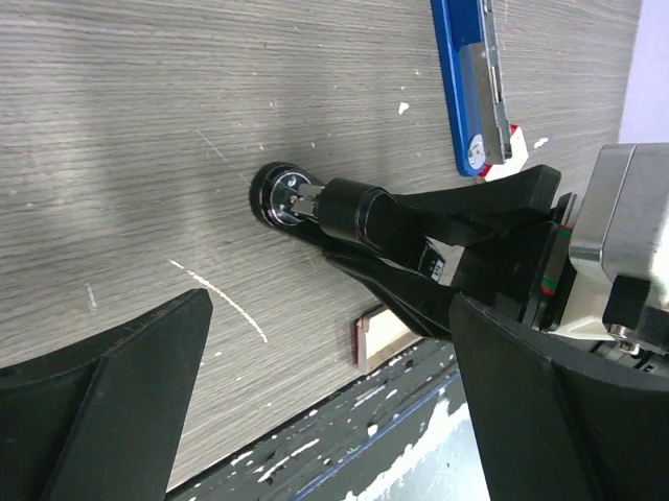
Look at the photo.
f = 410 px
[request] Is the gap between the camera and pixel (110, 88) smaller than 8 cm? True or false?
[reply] false
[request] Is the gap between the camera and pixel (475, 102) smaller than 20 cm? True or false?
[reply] false
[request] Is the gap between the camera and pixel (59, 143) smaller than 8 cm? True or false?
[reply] false
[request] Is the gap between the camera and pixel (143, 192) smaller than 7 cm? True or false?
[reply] false
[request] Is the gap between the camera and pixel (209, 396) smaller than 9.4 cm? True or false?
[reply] false
